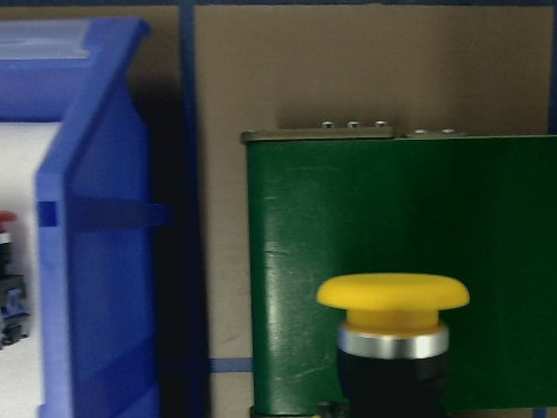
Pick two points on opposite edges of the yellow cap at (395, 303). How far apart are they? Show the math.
Real size ≈ 4.2 cm
Edge pixels: (320, 303), (467, 303)
Size in the image = 467 - 320 = 147 px
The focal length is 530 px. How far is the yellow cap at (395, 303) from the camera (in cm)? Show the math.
Depth = focal length · real size / size in the image = 530 · 4.2 / 147 = 15.1 cm
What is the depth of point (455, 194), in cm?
28.4
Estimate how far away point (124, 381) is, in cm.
30.3
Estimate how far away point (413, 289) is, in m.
0.141
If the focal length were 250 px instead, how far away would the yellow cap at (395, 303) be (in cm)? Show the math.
Depth = focal length · real size / size in the image = 250 · 4.2 / 147 = 7.1 cm
